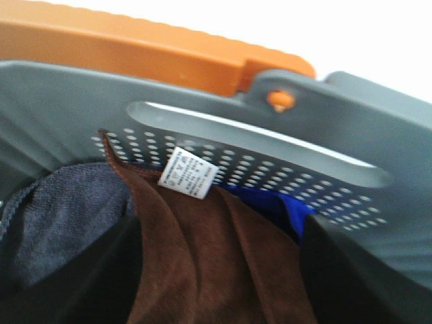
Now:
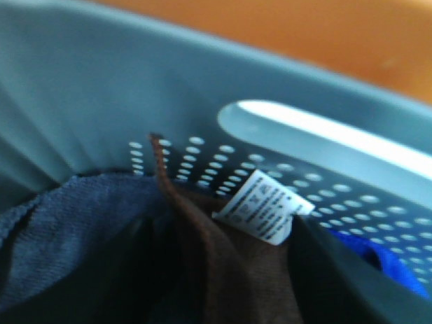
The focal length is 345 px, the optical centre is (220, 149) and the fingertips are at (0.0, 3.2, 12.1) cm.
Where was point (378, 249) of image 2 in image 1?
[284, 197]
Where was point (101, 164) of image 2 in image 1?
[79, 155]
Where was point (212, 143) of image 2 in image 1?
[138, 131]
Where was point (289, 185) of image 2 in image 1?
[203, 155]
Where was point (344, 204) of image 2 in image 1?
[242, 165]
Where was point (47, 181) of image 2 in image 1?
[43, 170]
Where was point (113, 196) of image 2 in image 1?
[89, 177]
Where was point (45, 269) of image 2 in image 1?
[46, 229]
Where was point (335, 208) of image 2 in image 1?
[241, 169]
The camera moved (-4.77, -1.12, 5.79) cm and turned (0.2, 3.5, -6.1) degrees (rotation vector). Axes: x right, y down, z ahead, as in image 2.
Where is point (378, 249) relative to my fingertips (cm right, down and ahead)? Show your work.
Match in image 1: (284, 197)
Lens distortion: small
Corrected for the turn = (284, 197) rotated by (-0.2, -3.5, 6.1) degrees = (257, 203)
Disparity in x = 257 - 378 = -121 px
Pixels from centre = 257 - 220 = 37 px
Depth = (focal length · move right - pixels from centre · move ahead) / disparity = (345 · (-4.77) - 37 · 5.79) / (-121) = (-1645.65 - 214.23) / (-121) = -1859.88 / (-121) = 15.4 cm
Right of the camera = (x - centre x) · depth / focal length = (378 - 220) · 15.4 / 345 = 7.1 cm
Down from the camera = (y - centre y) · depth / focal length = (249 - 149) · 15.4 / 345 = 4.5 cm
From the fingertips = (right, down, depth) - fingertips = (7.1, 4.5, 15.4) - (0.0, 3.2, 12.1) = (7.1, 1.3, 3.3) cm
Between the fingers? no
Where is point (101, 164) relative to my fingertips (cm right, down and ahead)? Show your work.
Match in image 1: (79, 155)
Lens distortion: small
Corrected for the turn = (79, 155) rotated by (-0.2, -3.5, 6.1) degrees = (54, 140)
Disparity in x = 54 - 101 = -47 px
Pixels from centre = 54 - 220 = -166 px
Depth = (focal length · move right - pixels from centre · move ahead) / disparity = (345 · (-4.77) - (-166) · 5.79) / (-47) = (-1645.65 - (-961.14)) / (-47) = -684.51 / (-47) = 14.6 cm
Right of the camera = (x - centre x) · depth / focal length = (101 - 220) · 14.6 / 345 = -5.0 cm
Down from the camera = (y - centre y) · depth / focal length = (164 - 149) · 14.6 / 345 = 0.6 cm
From the fingertips = (right, down, depth) - fingertips = (-5.0, 0.6, 14.6) - (0.0, 3.2, 12.1) = (-5.0, -2.6, 2.5) cm
Between the fingers? no
